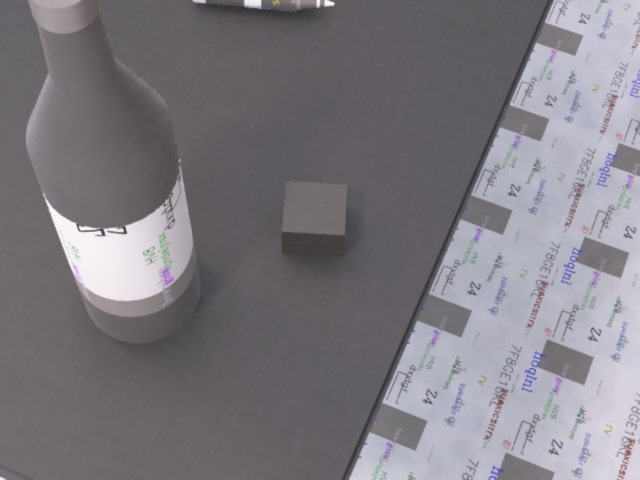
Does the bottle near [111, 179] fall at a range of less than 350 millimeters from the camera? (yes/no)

No.

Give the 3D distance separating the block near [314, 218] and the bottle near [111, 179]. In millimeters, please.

205

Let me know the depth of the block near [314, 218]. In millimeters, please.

763

